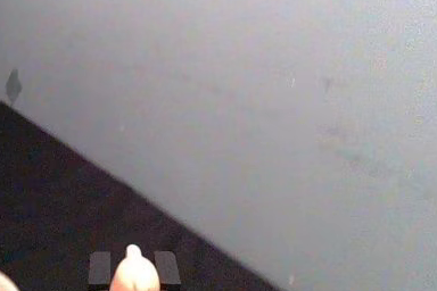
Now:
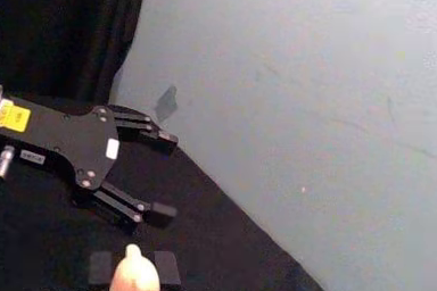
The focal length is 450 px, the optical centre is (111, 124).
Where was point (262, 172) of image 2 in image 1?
[92, 123]
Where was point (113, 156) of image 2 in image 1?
out of view
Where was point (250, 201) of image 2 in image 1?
[90, 149]
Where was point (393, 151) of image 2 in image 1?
[166, 81]
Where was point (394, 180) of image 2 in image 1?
[171, 102]
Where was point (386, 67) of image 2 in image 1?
[148, 18]
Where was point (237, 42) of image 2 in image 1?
[51, 19]
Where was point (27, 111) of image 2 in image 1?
out of view
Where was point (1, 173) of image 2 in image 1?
out of view
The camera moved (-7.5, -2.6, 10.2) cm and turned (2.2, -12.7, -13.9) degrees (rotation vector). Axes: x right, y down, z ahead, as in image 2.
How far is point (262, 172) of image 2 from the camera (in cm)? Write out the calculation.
In image 1: (92, 123)
Lens distortion: small
With the camera's turn undone = (92, 123) rotated by (-2.2, 12.7, 13.9) degrees = (190, 148)
Parallax in x = 190 - 262 = -72 px
Pixels from centre = 190 - 111 = 79 px
Depth = (focal length * move right - pixels from centre * move ahead) / parallax = (450 * (-7.5) - 79 * 10.2) / (-72) = (-3375 - 805.8) / (-72) = -4180.8 / (-72) = 58.1 cm
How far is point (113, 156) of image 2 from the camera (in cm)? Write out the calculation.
In image 1: out of view, so can't triangulate
Depth by eye: about 33.6 cm
